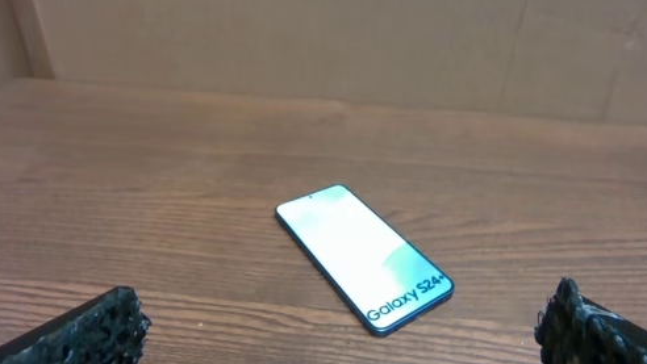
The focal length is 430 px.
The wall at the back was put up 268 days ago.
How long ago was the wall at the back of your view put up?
268 days ago
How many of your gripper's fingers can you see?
Two fingers
Is point (x=633, y=32) nearer the camera than point (x=358, y=323), or is it the reverse?
point (x=358, y=323)
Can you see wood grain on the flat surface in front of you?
Yes, wood grain is visible on the surface.
Distance of point (x=495, y=95) from the lens?
~23.0 inches
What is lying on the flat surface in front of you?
A smartphone is lying on the wooden surface.
